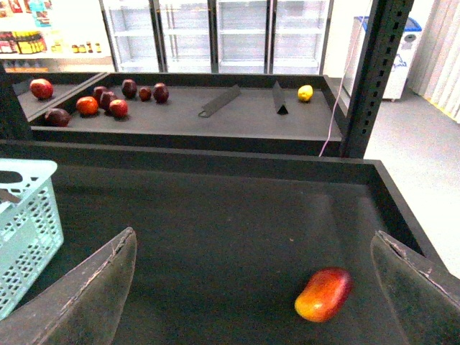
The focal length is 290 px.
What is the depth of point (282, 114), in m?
1.19
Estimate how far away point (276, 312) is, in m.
0.48
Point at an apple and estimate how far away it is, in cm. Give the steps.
Position in the image: (40, 88)
Opposite edges: (41, 78), (41, 99)
Span in the image = 99 - 78 = 21 px
Physical span ≈ 10.3 cm
Distance from the camera = focal length * physical span / span in the image = 290 * 10.3 / 21 = 142.2 cm
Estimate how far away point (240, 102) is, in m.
1.31
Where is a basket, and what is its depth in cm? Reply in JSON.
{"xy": [31, 230], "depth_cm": 51.0}
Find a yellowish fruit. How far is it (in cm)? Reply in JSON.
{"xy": [305, 91], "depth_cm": 129.0}
